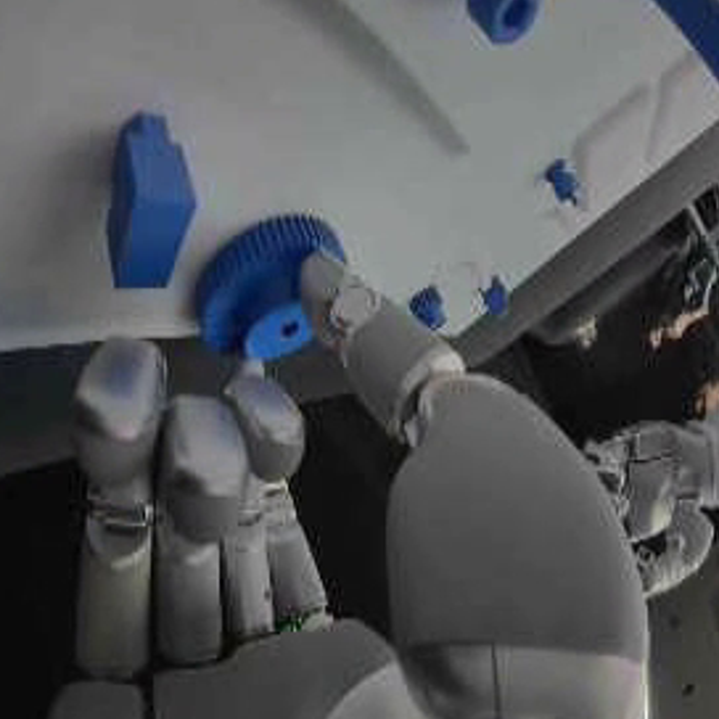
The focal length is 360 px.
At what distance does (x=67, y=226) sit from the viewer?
7.0 cm

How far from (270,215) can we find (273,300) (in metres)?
0.023

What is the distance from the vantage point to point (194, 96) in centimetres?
6.8

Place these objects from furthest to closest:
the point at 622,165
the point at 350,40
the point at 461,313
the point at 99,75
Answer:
the point at 461,313
the point at 622,165
the point at 350,40
the point at 99,75

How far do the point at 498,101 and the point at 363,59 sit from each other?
0.061 meters

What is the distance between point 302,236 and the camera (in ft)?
0.386

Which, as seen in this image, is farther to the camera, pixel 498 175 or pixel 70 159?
pixel 498 175

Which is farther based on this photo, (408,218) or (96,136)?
(408,218)

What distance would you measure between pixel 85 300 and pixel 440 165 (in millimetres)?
133

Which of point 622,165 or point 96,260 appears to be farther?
point 622,165

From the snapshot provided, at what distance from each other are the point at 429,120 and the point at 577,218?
0.220 meters

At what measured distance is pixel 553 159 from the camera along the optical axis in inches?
6.65

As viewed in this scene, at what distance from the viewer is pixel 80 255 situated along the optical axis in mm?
79

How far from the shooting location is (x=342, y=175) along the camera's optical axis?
11.5cm

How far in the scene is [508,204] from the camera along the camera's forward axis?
0.189m

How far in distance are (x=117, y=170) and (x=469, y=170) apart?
133mm

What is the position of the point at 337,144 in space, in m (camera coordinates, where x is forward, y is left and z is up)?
(0.103, 0.006, 0.053)

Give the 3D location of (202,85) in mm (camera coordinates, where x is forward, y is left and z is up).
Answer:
(67, 33, 50)

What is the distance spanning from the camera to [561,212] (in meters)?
0.236

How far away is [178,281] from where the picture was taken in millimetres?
113

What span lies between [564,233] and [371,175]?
0.779ft

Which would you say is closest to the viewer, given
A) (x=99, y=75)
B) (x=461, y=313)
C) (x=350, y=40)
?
(x=99, y=75)

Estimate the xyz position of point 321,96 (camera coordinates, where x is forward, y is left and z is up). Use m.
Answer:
(0.086, 0.009, 0.056)
